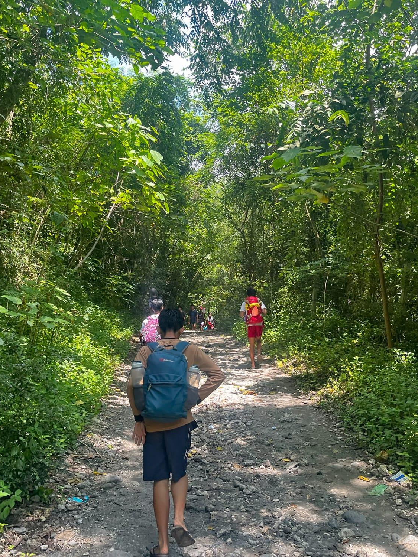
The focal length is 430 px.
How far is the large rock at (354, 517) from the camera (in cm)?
356.8
